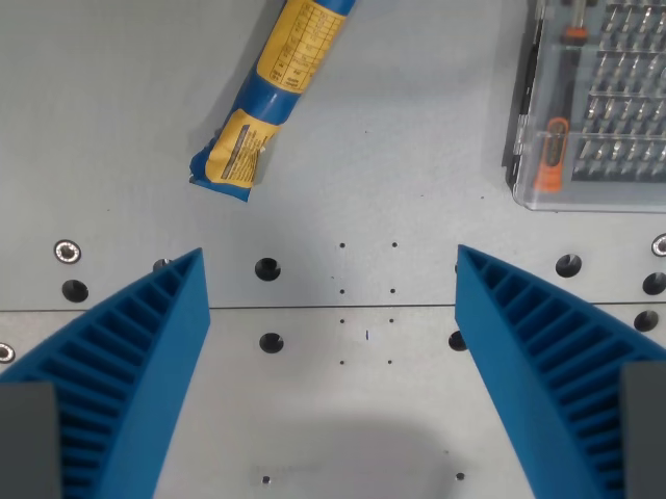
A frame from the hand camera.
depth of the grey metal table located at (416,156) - 0.411 metres
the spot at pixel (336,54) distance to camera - 0.381 metres
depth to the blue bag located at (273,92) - 0.356 metres
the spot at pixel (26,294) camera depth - 0.448 metres
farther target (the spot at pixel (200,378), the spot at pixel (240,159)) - The spot at pixel (200,378)
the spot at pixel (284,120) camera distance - 0.372 metres
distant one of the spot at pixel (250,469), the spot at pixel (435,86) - The spot at pixel (250,469)
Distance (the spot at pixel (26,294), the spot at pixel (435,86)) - 0.315 metres
